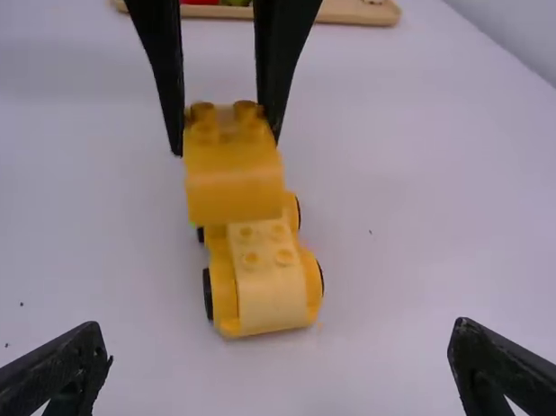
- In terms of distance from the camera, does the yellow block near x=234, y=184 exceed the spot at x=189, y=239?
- no
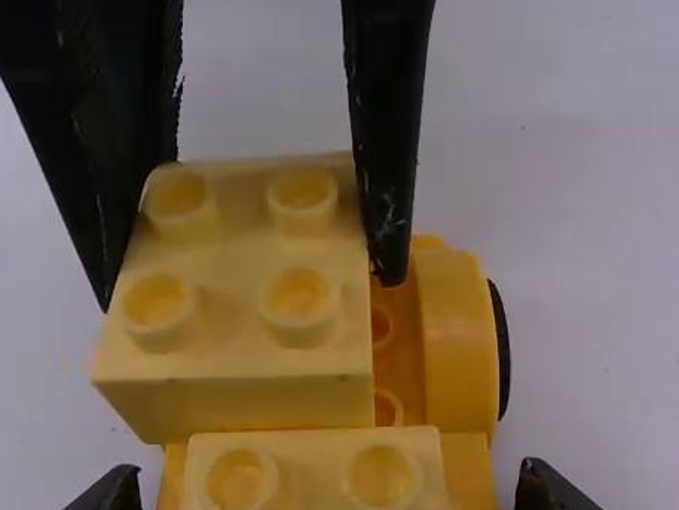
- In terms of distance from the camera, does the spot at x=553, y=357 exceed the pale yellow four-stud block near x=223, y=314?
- yes
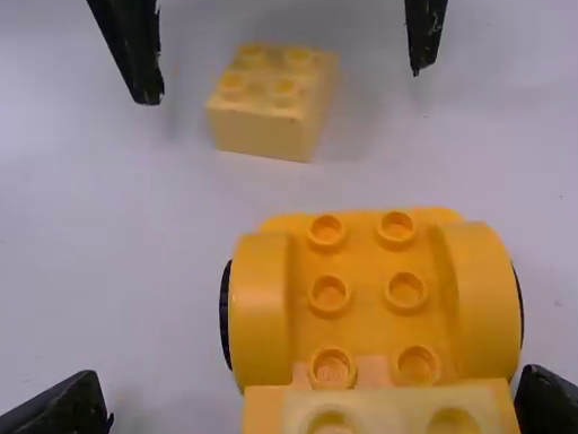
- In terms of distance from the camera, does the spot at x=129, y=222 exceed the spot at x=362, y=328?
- yes
